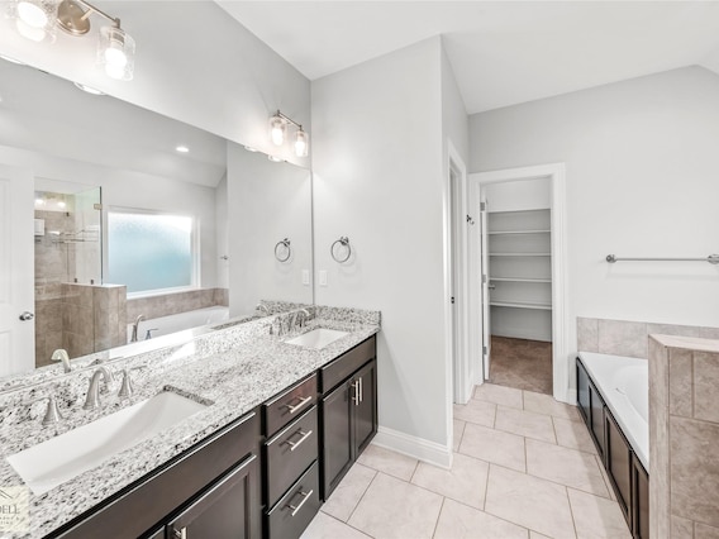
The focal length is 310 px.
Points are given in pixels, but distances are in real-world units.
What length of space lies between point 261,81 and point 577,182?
2743 mm

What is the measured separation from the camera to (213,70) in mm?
1734

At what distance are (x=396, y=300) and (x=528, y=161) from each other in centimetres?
200

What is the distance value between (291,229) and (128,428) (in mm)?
1571

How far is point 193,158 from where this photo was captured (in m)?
1.68

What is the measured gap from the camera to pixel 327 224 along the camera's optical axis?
2425 millimetres

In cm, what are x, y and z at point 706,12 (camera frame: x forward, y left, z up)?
(190, -208, 155)

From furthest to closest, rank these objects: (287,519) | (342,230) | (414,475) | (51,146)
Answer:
1. (342,230)
2. (414,475)
3. (287,519)
4. (51,146)

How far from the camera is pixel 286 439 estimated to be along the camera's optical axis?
137 cm

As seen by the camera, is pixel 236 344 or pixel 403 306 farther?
pixel 403 306

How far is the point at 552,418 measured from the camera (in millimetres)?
2613

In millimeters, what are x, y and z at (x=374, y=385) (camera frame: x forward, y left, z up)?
(2223, -100, -826)

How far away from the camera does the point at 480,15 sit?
1887 mm

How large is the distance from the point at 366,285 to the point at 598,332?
2.13 metres

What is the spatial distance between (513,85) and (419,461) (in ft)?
10.1

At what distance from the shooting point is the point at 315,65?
7.55 feet

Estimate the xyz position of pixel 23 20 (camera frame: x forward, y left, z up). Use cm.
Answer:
(103, 114, 84)

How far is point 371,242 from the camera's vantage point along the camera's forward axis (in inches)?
89.0

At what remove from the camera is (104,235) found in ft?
4.31

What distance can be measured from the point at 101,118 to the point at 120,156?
15 cm

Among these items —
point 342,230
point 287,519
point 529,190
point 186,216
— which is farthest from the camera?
point 529,190

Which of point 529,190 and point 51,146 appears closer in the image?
point 51,146

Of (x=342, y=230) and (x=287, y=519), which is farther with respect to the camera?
(x=342, y=230)
